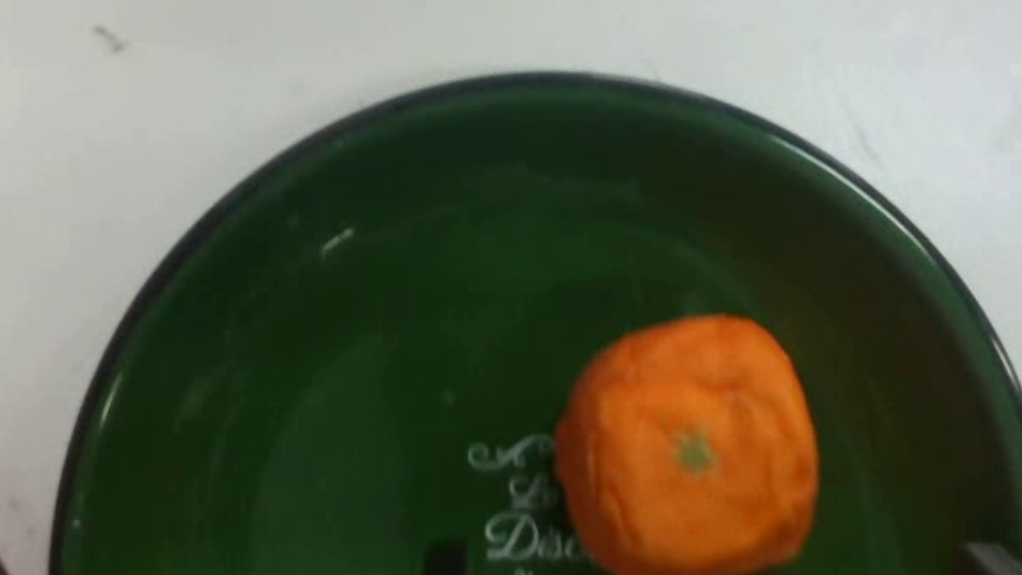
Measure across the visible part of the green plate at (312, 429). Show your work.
Actual span ≈ 22.0 cm
Edges: (67, 457), (1020, 396)
Apparent span = √((1020 − 67)² + (457 − 396)²) = 955 px
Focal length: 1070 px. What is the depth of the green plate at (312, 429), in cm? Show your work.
Distance = focal length × actual span ÷ apparent span = 1070 × 22.0 ÷ 955 = 24.6 cm
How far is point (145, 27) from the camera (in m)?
0.294
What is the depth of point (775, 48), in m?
0.287
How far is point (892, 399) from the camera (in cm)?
26.5
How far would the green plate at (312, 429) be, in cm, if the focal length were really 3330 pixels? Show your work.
Distance = focal length × actual span ÷ apparent span = 3330 × 22.0 ÷ 955 = 76.7 cm
